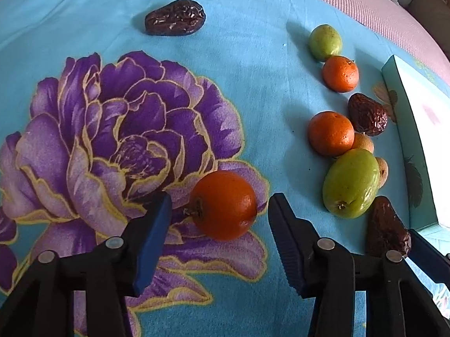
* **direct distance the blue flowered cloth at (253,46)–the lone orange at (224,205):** 0.162m.
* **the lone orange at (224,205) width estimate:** 0.034m.
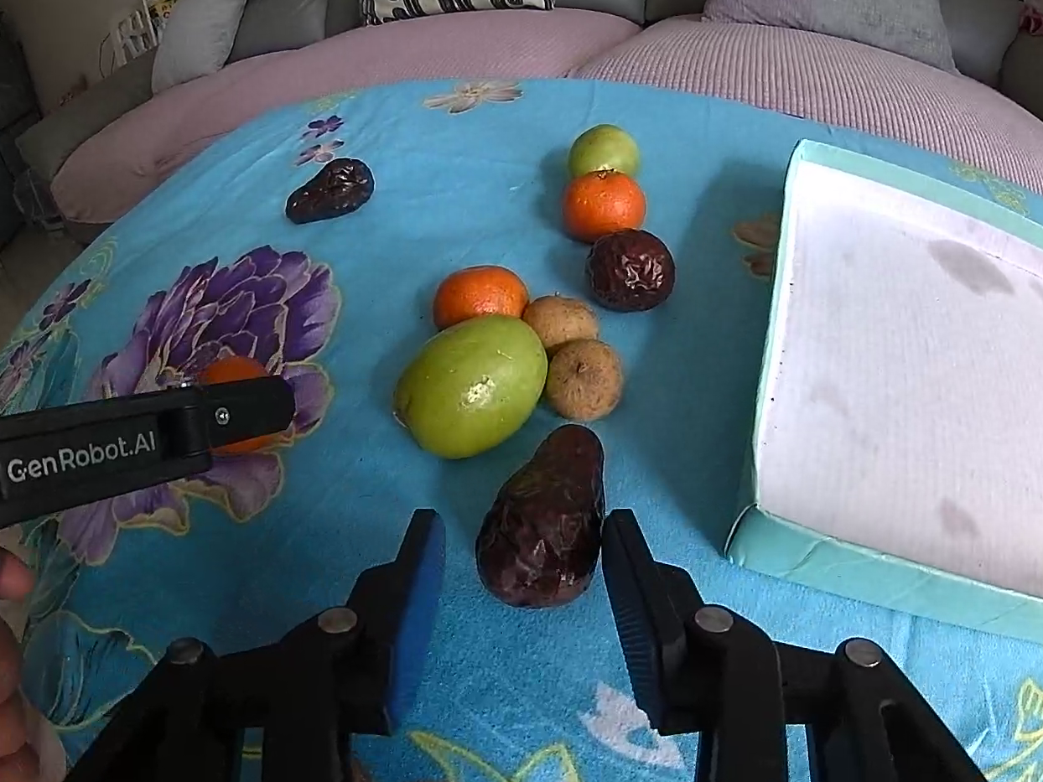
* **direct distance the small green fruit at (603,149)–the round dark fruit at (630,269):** 0.101m.
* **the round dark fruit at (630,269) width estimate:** 0.033m.
